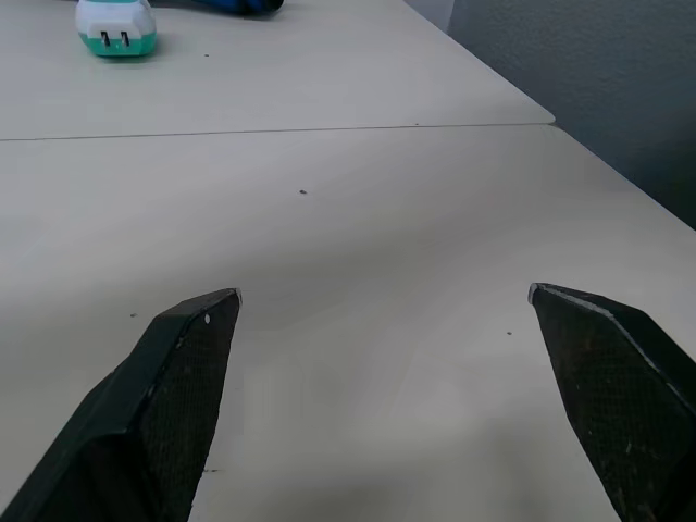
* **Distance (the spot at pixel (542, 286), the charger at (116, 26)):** 33.6 centimeters
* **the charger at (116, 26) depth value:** 30.0 centimeters
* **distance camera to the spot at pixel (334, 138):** 28.3 centimeters
